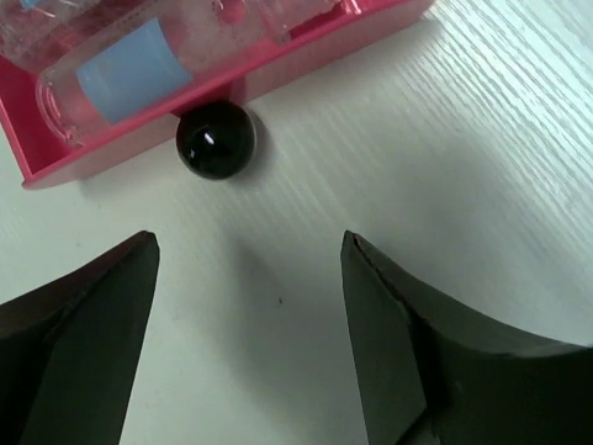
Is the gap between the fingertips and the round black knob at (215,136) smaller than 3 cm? No.
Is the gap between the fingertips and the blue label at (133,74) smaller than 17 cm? Yes.
